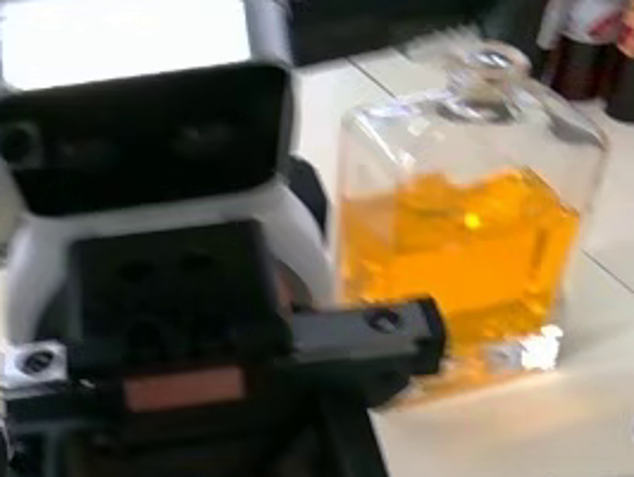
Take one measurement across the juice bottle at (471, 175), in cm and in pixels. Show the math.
True span ≈ 13.7 cm
Opposite edges: (471, 53), (471, 387)
Span in pixels = 387 - 53 = 334 px
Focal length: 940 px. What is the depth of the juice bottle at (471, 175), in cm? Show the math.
Distance = focal length · true span / span in pixels = 940 · 13.7 / 334 = 38.6 cm
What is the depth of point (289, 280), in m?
0.18
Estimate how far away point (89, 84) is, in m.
0.11
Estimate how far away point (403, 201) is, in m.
0.35
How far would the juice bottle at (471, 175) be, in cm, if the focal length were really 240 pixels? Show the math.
Distance = focal length · true span / span in pixels = 240 · 13.7 / 334 = 9.8 cm
